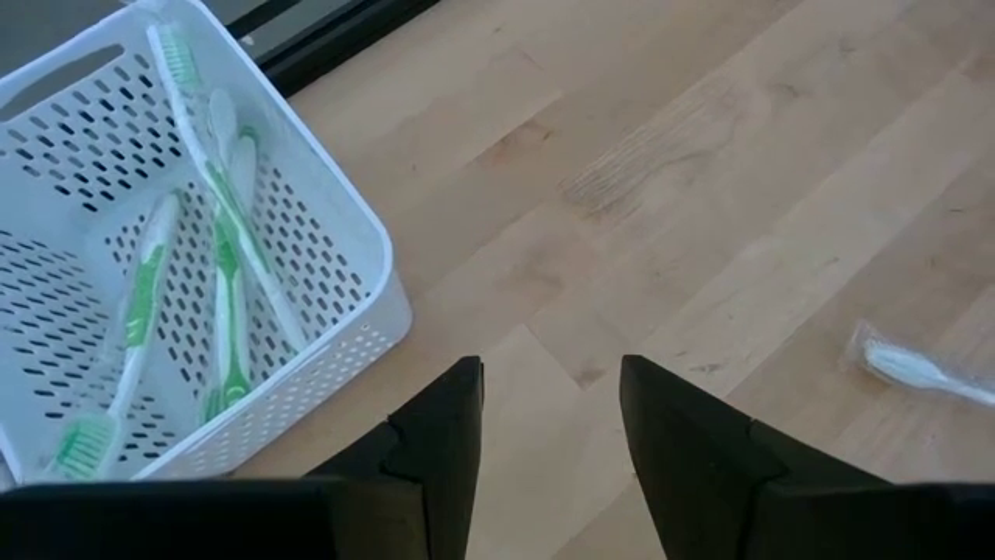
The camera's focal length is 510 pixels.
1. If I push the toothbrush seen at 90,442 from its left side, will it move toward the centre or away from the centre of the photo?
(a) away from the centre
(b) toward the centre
b
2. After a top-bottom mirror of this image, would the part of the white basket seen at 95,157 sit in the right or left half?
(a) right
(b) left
b
